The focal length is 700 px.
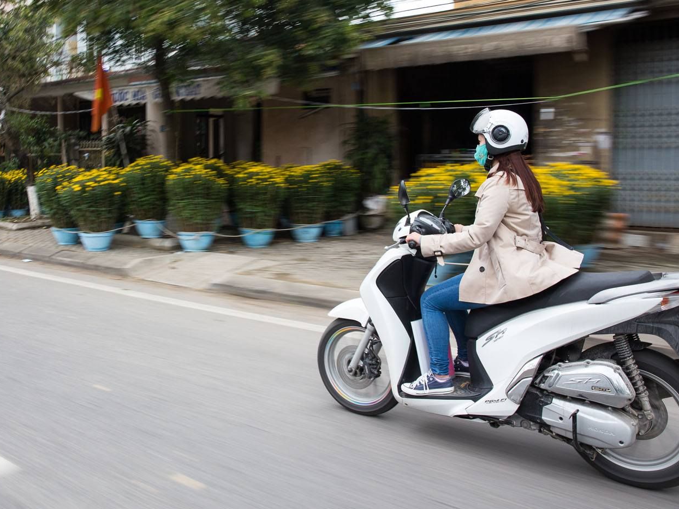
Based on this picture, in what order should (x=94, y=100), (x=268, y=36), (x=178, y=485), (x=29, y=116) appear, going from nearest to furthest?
(x=178, y=485) → (x=268, y=36) → (x=94, y=100) → (x=29, y=116)

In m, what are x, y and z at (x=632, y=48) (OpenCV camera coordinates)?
(4.30, -3.02, 10.20)

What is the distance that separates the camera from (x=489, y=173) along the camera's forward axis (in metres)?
3.61

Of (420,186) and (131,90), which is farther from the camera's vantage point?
(131,90)

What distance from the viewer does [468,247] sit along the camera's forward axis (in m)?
3.51

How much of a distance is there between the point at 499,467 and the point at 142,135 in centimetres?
1305

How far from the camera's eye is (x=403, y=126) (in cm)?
1331

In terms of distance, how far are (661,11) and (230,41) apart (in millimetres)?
6191

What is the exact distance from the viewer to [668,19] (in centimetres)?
956

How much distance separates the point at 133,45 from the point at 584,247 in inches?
346

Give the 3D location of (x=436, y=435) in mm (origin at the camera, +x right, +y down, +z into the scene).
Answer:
(553, 1030, 3985)

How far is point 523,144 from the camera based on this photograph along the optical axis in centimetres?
354

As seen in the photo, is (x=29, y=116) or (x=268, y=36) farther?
(x=29, y=116)

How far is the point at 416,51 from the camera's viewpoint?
1098 centimetres

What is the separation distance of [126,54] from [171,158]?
2.23 m

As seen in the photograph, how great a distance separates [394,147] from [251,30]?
10.8 ft

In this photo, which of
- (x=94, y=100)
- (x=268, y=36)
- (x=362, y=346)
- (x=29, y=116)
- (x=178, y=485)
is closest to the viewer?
(x=178, y=485)

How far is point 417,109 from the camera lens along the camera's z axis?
11.9 meters

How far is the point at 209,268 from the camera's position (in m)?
9.34

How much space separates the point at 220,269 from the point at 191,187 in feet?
6.14

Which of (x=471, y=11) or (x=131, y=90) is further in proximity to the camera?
(x=131, y=90)

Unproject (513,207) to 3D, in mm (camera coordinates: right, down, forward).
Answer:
(877, -239, 3508)

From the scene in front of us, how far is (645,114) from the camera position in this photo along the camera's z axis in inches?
399
